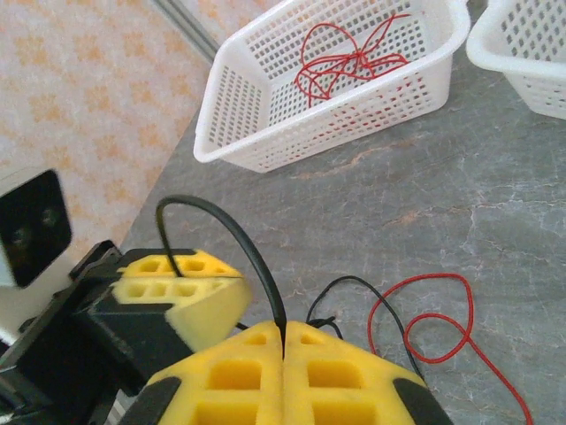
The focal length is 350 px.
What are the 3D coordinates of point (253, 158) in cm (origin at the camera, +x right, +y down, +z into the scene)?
(-4.5, -6.8, 46.8)

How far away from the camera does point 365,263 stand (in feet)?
1.210

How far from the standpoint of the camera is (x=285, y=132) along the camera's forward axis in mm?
404

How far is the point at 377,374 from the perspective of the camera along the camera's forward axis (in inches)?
2.53

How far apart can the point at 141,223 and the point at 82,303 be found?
546 mm

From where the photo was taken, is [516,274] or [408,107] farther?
[408,107]

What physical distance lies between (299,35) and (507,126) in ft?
1.123

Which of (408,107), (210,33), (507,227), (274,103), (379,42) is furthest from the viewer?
(210,33)

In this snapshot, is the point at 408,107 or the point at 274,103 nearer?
the point at 408,107

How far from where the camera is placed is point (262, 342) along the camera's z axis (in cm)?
8.0

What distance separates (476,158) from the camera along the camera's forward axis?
35.2cm

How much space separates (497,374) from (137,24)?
835 mm

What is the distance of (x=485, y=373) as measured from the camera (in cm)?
26.9

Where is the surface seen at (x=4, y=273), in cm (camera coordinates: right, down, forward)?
(-11.5, 2.6, 14.0)

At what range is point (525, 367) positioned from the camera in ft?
0.844

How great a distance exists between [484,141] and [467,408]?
250 millimetres

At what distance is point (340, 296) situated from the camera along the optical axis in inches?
14.53

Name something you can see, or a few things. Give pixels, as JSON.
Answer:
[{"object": "red cables", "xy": [442, 275]}]
